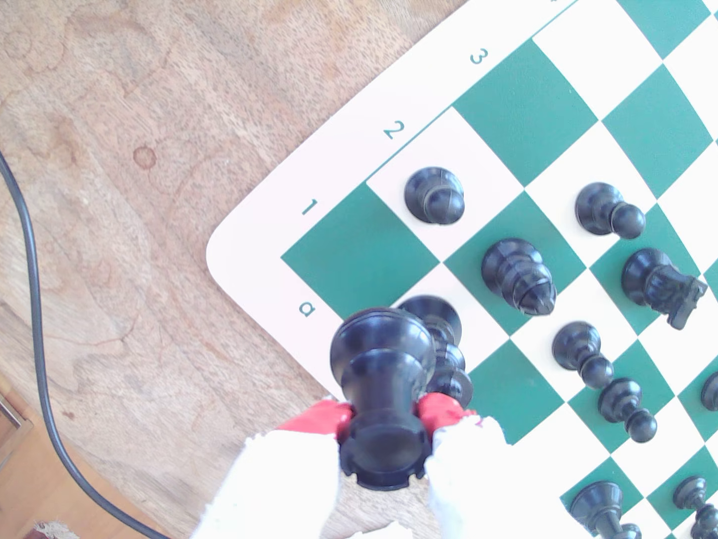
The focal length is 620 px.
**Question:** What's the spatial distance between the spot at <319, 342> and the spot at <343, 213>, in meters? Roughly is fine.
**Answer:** 0.05 meters

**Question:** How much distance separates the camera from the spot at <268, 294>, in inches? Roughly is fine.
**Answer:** 8 inches

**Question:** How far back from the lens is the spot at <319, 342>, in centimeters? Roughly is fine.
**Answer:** 21 centimeters

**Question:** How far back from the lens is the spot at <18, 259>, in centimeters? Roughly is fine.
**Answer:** 20 centimeters

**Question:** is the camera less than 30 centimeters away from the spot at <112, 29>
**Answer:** yes

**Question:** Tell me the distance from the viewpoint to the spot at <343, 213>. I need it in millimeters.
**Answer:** 197 millimeters

